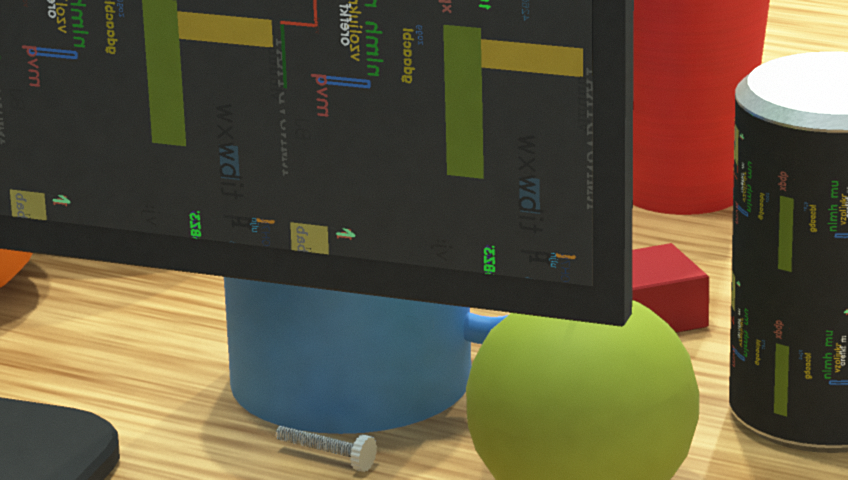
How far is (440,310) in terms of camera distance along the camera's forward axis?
3.028 feet

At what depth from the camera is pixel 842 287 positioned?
87.4 centimetres

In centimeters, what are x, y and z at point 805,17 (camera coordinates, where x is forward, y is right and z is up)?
(131.4, 18.7, 10.9)

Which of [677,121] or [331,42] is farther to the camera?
[677,121]

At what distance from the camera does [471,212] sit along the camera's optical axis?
0.743 metres

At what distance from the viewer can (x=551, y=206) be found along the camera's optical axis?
2.409ft

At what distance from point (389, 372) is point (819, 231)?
0.156 meters

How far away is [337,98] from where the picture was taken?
744 mm

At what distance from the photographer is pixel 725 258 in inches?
41.41

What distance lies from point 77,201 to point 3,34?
0.175 feet

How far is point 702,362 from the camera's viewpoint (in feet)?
3.176

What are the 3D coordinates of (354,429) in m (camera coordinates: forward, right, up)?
(0.924, -0.024, -0.065)

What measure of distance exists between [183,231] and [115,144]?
3.2 centimetres

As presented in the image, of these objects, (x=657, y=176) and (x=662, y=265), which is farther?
(x=657, y=176)

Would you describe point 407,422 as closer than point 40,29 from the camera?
No

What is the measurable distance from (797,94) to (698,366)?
134 millimetres

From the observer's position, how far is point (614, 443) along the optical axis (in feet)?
2.724
